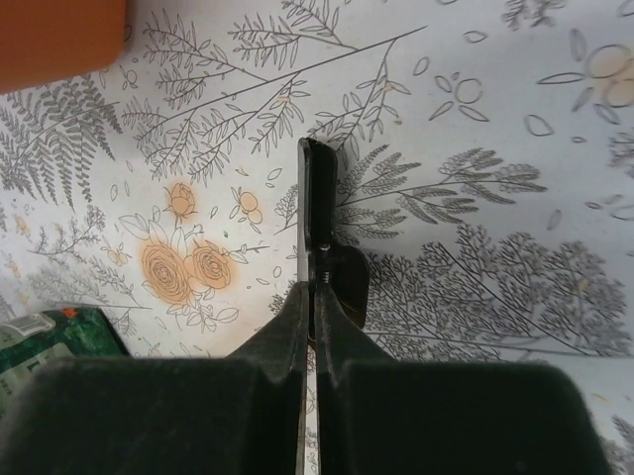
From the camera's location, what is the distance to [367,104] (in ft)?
0.469

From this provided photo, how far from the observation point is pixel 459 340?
0.163 meters

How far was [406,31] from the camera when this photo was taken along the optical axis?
0.419 feet

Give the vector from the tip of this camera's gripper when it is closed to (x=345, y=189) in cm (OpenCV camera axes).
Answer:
(1.3, -4.1, 1.1)

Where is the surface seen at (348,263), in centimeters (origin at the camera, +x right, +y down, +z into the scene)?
(1.2, 0.9, 15.4)

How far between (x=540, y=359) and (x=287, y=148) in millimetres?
132

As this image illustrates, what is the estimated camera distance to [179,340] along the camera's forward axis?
0.259 meters

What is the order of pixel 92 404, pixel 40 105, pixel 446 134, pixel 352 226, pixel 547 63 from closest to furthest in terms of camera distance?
1. pixel 92 404
2. pixel 547 63
3. pixel 446 134
4. pixel 352 226
5. pixel 40 105

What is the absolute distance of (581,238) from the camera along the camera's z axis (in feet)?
0.418

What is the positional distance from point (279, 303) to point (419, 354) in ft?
0.241

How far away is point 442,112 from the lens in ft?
0.434

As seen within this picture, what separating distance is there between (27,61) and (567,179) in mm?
188

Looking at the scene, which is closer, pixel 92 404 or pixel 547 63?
pixel 92 404

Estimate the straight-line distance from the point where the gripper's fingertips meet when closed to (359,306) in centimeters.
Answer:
2.0

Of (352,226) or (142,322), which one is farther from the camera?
(142,322)

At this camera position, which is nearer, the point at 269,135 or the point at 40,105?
the point at 269,135

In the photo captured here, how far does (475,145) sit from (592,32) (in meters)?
0.042

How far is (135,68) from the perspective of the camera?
187 millimetres

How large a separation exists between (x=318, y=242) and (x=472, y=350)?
7.9 centimetres

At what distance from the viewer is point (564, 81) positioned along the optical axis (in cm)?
11.4

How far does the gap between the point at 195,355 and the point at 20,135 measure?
187mm

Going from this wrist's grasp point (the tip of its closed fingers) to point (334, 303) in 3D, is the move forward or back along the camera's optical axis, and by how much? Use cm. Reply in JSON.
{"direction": "back", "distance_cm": 3.0}

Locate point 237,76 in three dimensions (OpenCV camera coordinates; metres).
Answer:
(-0.034, -0.070, 0.163)

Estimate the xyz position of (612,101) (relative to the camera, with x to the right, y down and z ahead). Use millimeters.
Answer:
(85, -40, 110)

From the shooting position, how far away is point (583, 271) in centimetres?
13.1

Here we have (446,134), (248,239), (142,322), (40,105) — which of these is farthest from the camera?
(142,322)

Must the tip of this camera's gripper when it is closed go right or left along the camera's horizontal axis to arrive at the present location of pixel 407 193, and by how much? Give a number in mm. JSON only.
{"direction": "right", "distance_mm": 36}
